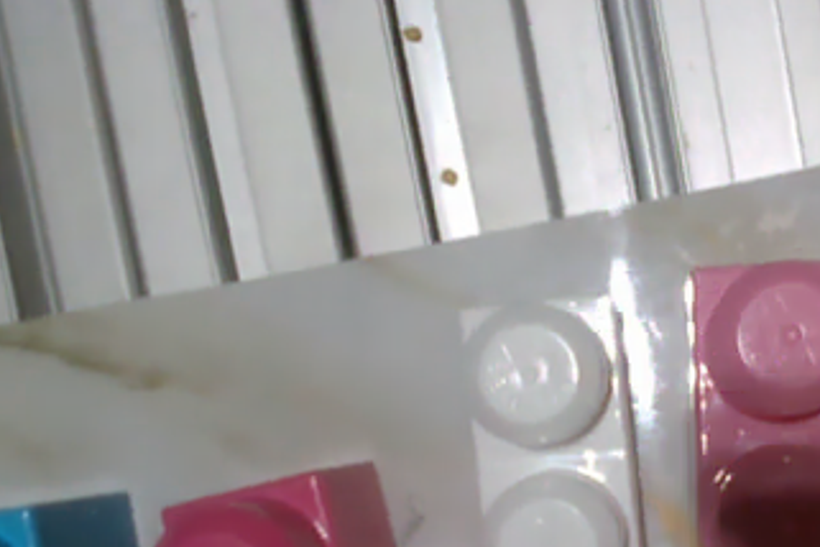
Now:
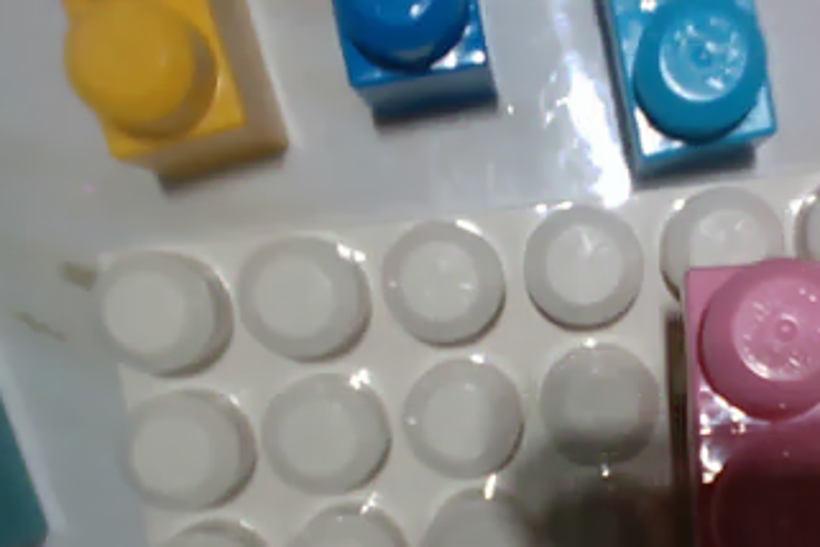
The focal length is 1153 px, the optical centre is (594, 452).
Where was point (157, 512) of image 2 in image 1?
out of view
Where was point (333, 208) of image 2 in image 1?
out of view
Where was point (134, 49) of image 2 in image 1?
out of view
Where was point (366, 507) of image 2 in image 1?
out of view
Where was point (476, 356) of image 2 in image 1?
out of view
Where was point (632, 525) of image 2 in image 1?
out of view
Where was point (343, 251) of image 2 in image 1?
out of view
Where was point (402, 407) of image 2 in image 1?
out of view
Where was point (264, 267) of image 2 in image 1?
out of view
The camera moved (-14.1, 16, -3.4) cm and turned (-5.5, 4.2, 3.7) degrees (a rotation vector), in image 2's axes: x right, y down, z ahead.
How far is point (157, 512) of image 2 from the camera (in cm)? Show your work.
Same point in image 1: out of view, so can't triangulate
Depth by eye: about 27.1 cm
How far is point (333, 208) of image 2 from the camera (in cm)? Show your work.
Same point in image 1: out of view, so can't triangulate
Depth by eye: about 29.1 cm
